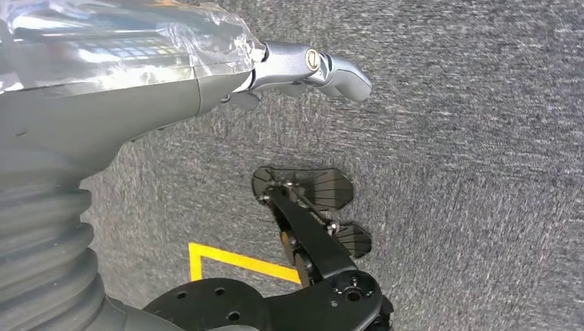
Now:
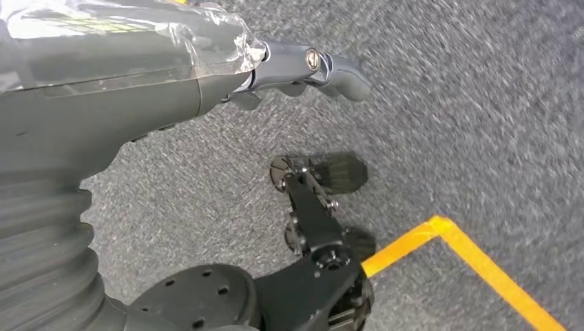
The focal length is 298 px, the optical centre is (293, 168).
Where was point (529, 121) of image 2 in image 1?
[526, 132]
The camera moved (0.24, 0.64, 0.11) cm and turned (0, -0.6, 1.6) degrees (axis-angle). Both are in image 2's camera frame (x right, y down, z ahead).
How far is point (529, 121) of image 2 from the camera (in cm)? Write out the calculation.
In image 1: (526, 132)
Lens distortion: small
Without the rotation = (526, 132) rotated by (0, 0.6, -1.6) degrees = (530, 125)
Parallax in y = 125 - 121 = 4 px, too small to triangulate
Depth ≈ 47.5 cm
